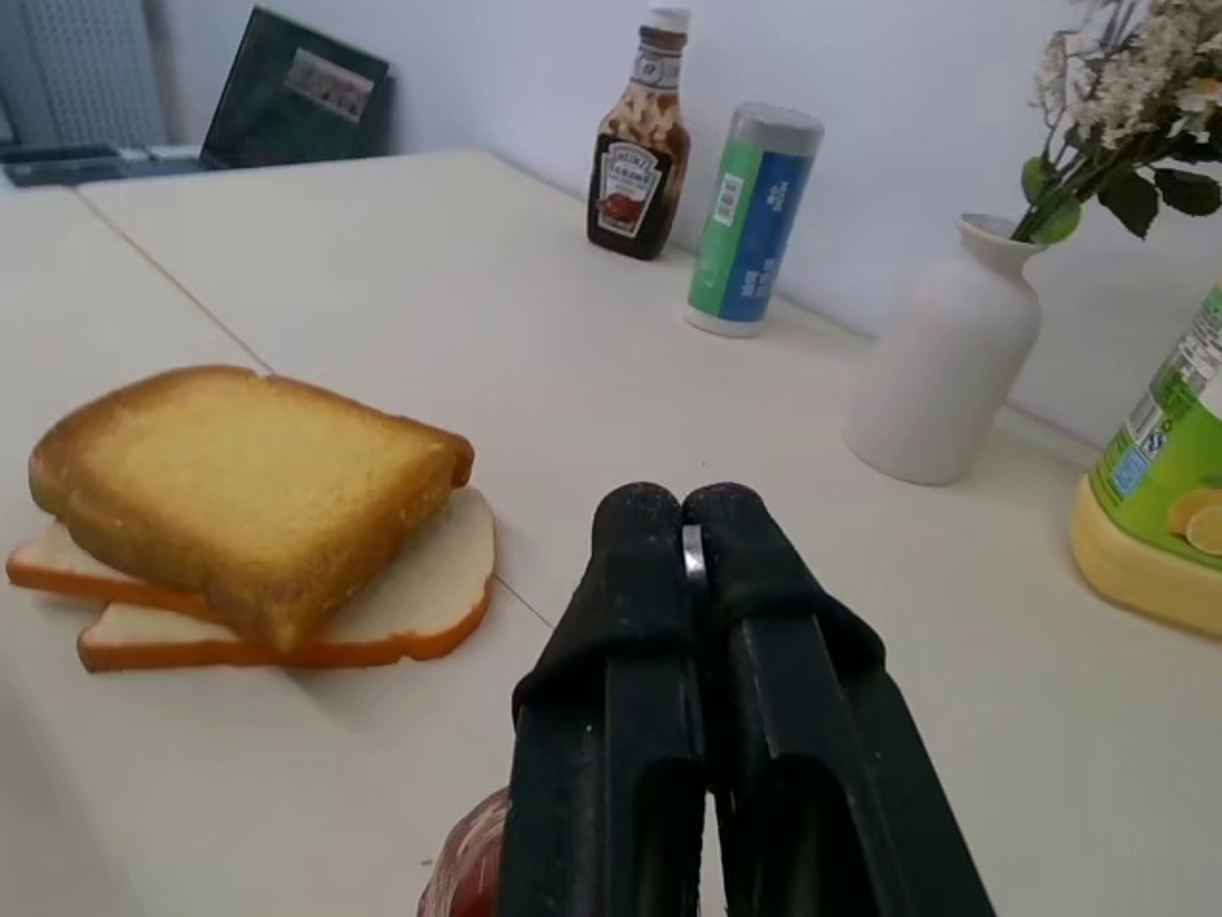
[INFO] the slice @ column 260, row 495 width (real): 5.3 inches.
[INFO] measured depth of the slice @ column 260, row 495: 10.5 inches.
